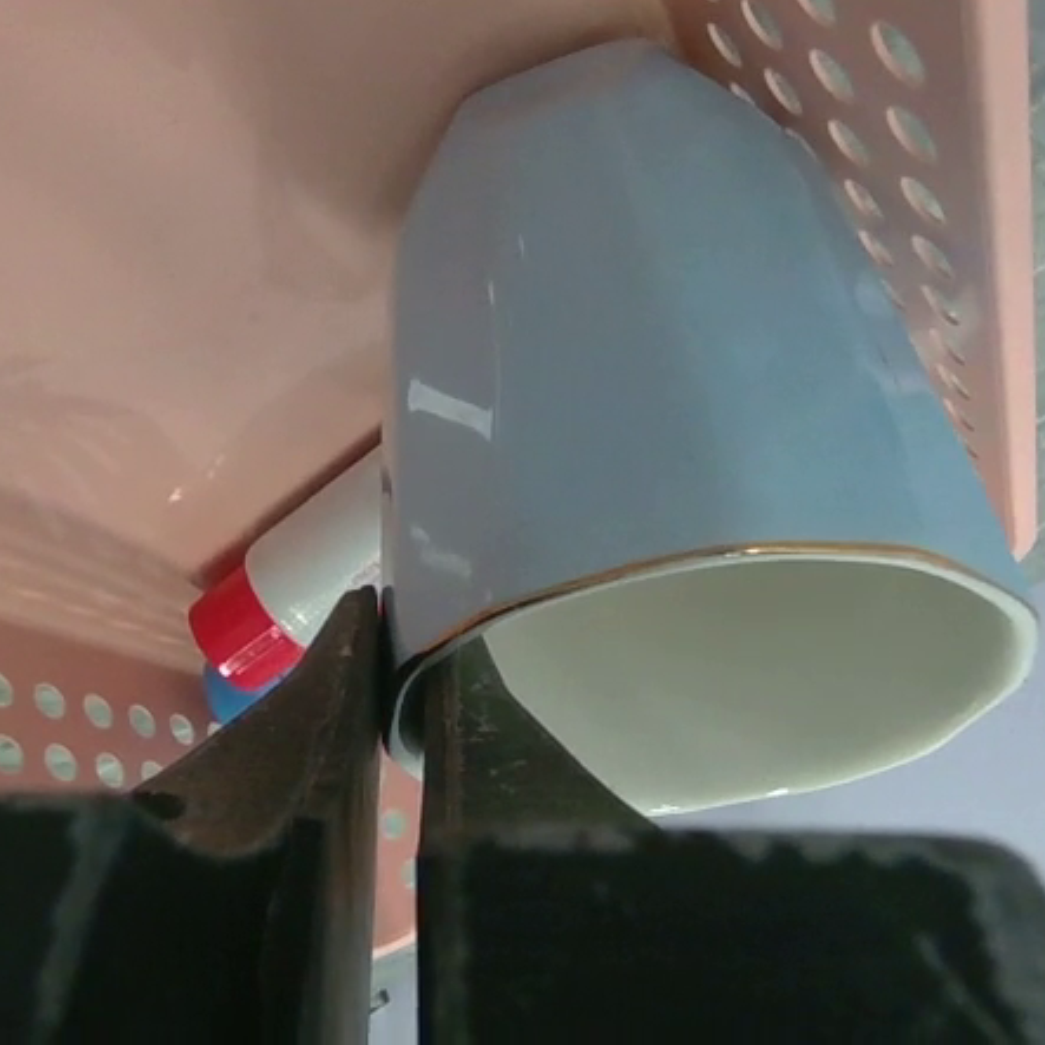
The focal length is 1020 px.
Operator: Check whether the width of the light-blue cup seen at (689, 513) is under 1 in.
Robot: Nope
